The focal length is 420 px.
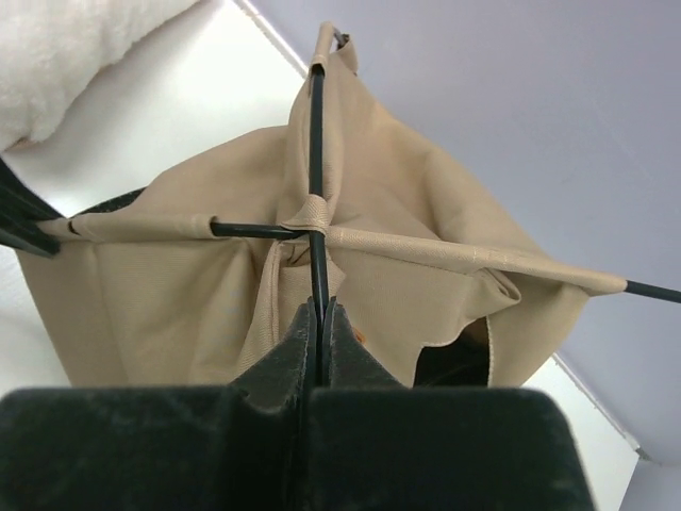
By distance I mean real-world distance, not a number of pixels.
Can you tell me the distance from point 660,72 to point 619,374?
14.77 inches

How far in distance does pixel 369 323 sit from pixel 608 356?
470 millimetres

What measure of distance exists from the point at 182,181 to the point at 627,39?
1.129ft

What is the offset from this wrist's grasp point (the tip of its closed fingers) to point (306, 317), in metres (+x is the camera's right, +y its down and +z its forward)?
(-0.005, -0.001, -0.021)

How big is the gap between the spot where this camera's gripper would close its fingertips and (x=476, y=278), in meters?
0.081

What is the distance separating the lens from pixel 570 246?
464mm

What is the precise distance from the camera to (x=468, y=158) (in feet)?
1.592

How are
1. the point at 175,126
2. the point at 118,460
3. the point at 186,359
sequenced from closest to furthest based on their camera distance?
the point at 118,460 < the point at 186,359 < the point at 175,126

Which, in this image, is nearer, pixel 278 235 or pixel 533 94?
pixel 278 235

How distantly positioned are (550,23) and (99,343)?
1.348ft

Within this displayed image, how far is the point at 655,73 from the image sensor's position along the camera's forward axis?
31.9 cm

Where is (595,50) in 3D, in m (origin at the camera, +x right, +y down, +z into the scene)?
(0.205, -0.169, 0.336)

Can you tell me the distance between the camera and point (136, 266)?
0.670 ft

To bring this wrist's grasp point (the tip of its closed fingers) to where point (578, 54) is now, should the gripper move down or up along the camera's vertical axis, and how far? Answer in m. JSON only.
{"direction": "up", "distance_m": 0.190}

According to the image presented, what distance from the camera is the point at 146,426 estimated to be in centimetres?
3.2

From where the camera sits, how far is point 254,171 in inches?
9.60

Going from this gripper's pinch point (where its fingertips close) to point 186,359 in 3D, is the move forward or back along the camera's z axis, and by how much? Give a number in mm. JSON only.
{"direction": "forward", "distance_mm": 55}

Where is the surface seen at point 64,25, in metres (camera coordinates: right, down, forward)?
(-0.234, -0.195, 0.346)

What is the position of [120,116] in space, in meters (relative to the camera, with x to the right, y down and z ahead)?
(-0.241, -0.153, 0.448)

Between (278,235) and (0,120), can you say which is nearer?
(278,235)

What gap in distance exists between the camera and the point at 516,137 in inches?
16.94

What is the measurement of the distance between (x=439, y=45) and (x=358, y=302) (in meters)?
0.345

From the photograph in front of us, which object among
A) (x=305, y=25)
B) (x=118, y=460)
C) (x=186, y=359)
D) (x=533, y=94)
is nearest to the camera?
(x=118, y=460)

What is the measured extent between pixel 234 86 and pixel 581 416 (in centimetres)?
62.9

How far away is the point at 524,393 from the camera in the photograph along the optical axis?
0.112ft

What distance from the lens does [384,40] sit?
46.6 centimetres

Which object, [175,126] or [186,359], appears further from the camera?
[175,126]
